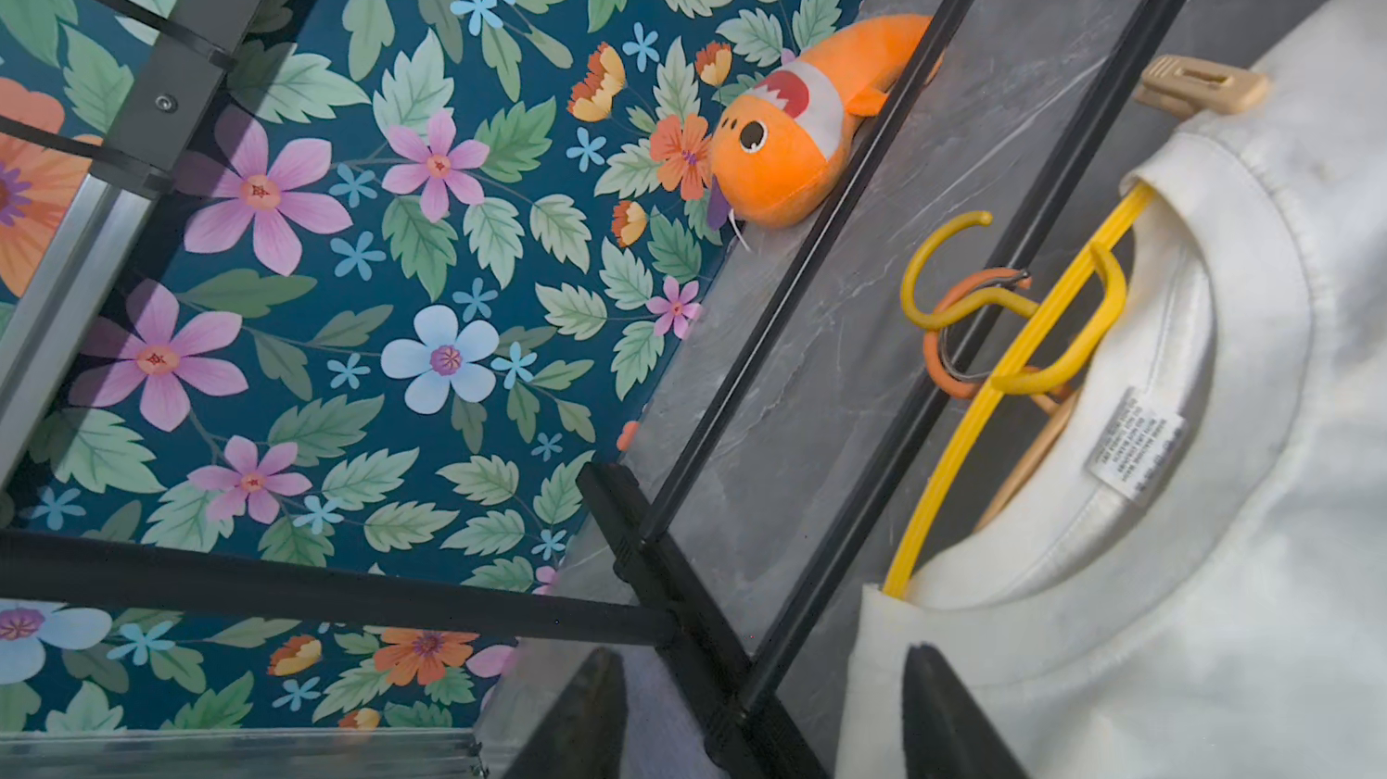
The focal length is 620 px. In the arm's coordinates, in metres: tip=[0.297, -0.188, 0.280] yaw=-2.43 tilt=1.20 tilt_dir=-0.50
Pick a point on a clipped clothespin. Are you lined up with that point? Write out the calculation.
Clipped clothespin: pixel (1187, 83)
Spot straight below the gripper: (1067, 717)
Gap right in the image ≈ 0.092 m
Gap up in the image ≈ 0.191 m
Image right, in the arm's axes = (cos(yaw), sin(yaw)) = (cos(-2.43), sin(-2.43)) = (-0.757, -0.653)
Image up, in the arm's axes = (-sin(yaw), cos(yaw)) = (0.653, -0.757)
Move = gap right × image right + gap up × image up = 0.092 × (-0.757, -0.653) + 0.191 × (0.653, -0.757) = (0.055, -0.205) m
New position = tip + move = (0.297, -0.188) + (0.055, -0.205) = (0.352, -0.393) m
Distance to move = √(0.055² + (-0.205)²) = 0.212 m
Lined up (within 0.02 m)? 0.212 ≥ 0.02, so no
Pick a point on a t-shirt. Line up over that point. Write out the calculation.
T-shirt: pixel (1342, 659)
Spot straight below the gripper: (1067, 717)
Gap right in the image ≈ 0.064 m
Gap up in the image ≈ 0.007 m
Image right, in the arm's axes = (cos(yaw), sin(yaw)) = (cos(-2.43), sin(-2.43)) = (-0.757, -0.653)
Image up, in the arm's axes = (-sin(yaw), cos(yaw)) = (0.653, -0.757)
Move = gap right × image right + gap up × image up = 0.064 × (-0.757, -0.653) + 0.007 × (0.653, -0.757) = (-0.044, -0.047) m
New position = tip + move = (0.297, -0.188) + (-0.044, -0.047) = (0.253, -0.235) m
Distance to move = √((-0.044)² + (-0.047)²) = 0.064 m
Lined up already (within 0.02 m)? 0.064 ≥ 0.02, so no
